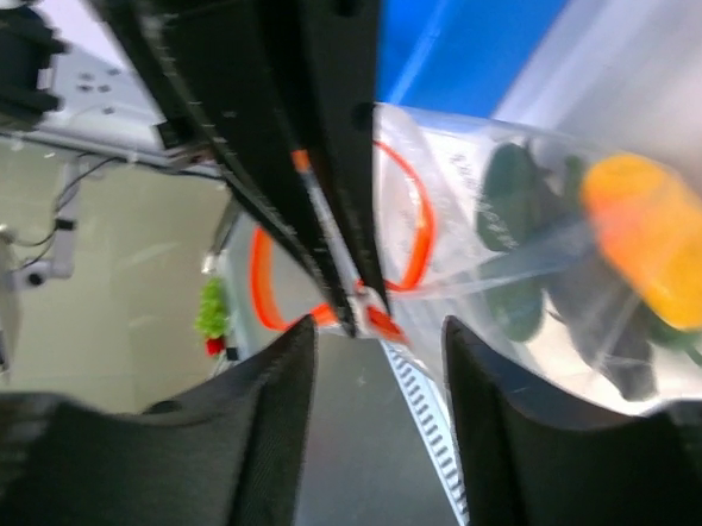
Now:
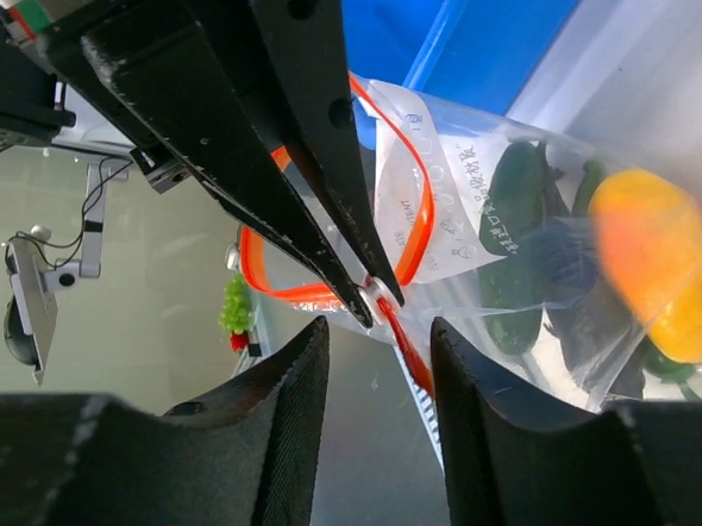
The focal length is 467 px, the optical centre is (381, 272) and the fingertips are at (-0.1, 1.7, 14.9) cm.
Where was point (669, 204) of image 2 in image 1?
[657, 180]
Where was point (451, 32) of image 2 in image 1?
[441, 32]
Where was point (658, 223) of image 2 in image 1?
[649, 199]
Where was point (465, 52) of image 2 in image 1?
[460, 49]
